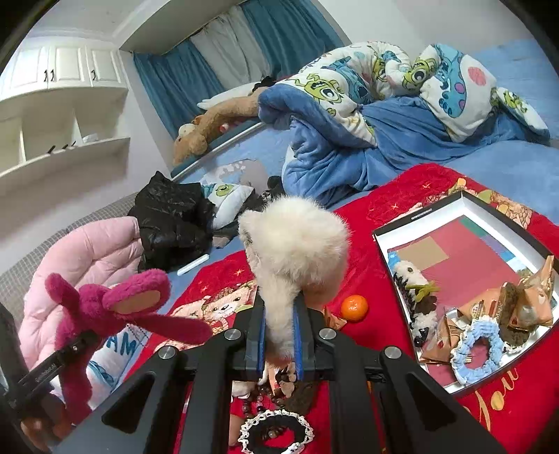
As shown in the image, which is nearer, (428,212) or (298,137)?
(428,212)

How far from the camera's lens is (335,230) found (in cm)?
11.4

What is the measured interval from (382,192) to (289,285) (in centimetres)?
57.3

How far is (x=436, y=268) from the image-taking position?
0.242 m

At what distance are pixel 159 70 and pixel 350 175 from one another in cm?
211.0

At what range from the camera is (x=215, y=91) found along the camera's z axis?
5.189ft

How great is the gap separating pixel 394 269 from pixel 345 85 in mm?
768

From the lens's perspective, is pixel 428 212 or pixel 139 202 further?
pixel 139 202

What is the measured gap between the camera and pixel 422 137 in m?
0.594

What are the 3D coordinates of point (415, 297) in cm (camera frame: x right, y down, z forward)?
(15.5, 6.8, 20.0)

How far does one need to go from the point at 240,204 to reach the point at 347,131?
0.738m

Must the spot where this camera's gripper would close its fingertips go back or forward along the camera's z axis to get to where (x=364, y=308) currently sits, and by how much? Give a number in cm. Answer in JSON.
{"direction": "forward", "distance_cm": 13.3}

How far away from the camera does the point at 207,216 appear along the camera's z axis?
1140 millimetres

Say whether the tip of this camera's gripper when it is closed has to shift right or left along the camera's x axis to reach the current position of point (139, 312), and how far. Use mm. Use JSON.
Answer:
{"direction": "left", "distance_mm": 156}

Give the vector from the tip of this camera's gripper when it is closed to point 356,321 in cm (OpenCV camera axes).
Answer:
(10.7, 8.0, 13.7)

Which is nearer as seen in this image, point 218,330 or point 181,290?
point 218,330

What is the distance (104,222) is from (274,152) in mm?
1028

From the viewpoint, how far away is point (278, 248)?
0.108 meters

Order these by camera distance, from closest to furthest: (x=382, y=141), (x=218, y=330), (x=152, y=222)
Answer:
(x=218, y=330) → (x=382, y=141) → (x=152, y=222)

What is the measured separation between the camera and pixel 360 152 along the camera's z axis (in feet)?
2.364

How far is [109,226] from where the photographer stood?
846mm

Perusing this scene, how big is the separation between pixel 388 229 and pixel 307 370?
0.354 metres

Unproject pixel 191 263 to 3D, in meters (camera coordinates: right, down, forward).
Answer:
(-0.392, 0.120, 0.913)

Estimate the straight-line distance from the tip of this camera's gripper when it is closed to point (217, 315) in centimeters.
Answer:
37.6

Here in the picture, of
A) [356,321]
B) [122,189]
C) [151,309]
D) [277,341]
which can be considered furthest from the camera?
[122,189]

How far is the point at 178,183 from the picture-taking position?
135.3 centimetres

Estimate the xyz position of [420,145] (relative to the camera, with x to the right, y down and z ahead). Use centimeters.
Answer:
(51.2, -33.0, 59.7)
